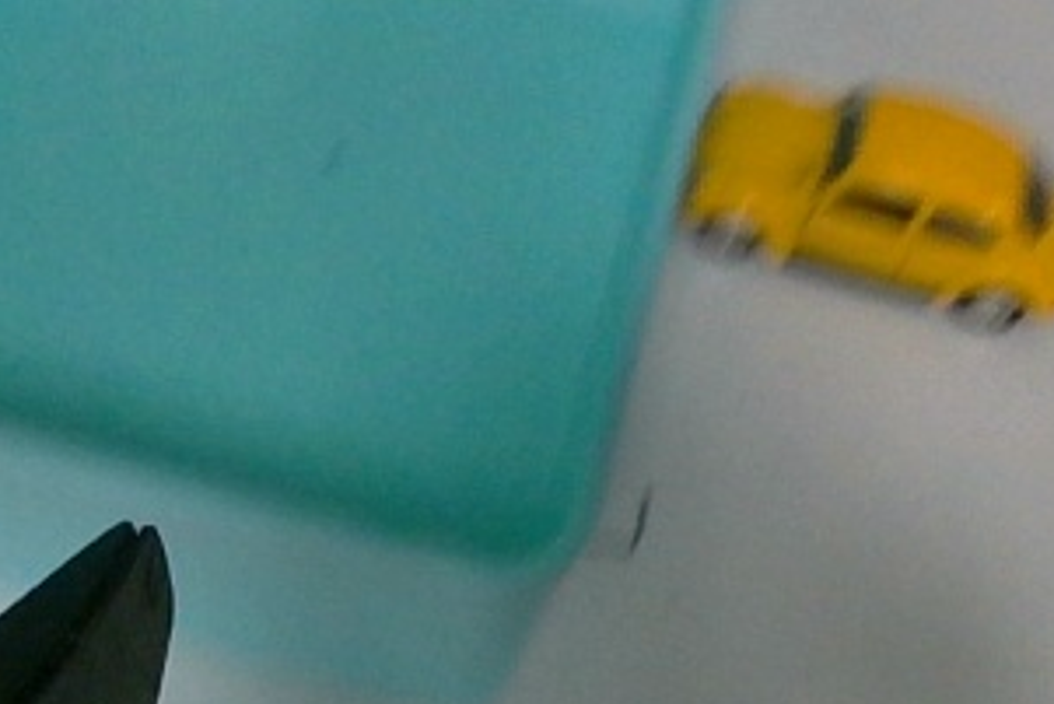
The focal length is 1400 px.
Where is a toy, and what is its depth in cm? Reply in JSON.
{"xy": [891, 187], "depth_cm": 34.0}
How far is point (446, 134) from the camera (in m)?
0.395
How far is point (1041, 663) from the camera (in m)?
0.327
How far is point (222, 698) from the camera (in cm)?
29.6
